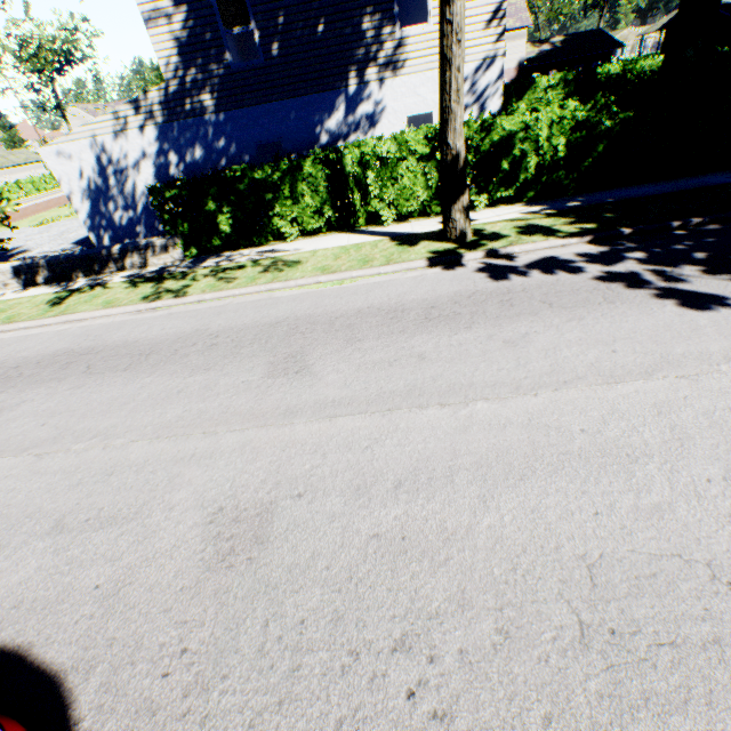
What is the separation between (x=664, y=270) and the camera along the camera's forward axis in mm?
6207

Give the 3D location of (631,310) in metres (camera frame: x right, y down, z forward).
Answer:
(3.92, -0.82, 5.39)

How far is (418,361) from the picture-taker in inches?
204

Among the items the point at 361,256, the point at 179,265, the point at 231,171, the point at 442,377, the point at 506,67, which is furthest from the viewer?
the point at 506,67

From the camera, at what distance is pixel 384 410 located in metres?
4.48

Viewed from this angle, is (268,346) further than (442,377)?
Yes

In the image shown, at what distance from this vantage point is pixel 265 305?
763 centimetres

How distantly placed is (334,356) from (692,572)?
4.43 meters

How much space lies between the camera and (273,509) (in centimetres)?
359

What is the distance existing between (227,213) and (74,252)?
4.66 meters

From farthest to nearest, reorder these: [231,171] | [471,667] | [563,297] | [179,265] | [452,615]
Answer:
[179,265]
[231,171]
[563,297]
[452,615]
[471,667]

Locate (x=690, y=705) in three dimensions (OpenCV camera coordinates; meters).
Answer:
(1.88, 1.96, 2.11)

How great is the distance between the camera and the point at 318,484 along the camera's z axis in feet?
12.3

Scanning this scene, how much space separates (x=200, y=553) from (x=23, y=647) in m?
1.41

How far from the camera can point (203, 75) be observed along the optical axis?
1111cm

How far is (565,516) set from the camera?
3090 millimetres

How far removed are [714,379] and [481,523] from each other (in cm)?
324

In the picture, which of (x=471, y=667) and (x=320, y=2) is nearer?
(x=471, y=667)

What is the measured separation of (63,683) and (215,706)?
4.07ft

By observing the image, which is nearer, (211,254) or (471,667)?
(471,667)

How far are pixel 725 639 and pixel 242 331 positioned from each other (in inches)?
269

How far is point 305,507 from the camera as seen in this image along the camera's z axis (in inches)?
140

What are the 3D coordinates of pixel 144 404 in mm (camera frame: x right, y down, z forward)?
(-3255, 580, 5383)
